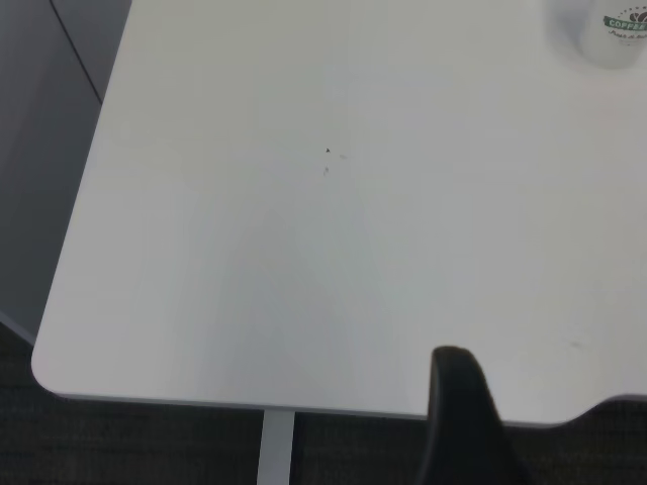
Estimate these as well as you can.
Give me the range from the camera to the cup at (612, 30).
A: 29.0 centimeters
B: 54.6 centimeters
B
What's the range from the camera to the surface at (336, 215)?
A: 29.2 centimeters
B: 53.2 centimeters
B
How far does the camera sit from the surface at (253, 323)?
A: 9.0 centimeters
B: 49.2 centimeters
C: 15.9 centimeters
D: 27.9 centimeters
B
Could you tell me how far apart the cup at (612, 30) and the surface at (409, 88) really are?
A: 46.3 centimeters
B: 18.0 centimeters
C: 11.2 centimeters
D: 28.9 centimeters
B
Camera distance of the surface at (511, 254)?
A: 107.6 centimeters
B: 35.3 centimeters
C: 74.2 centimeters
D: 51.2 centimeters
D
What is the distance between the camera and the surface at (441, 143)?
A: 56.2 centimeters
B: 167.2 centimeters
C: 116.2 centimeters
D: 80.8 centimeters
A
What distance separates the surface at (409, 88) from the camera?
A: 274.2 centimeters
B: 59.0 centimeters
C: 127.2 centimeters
B
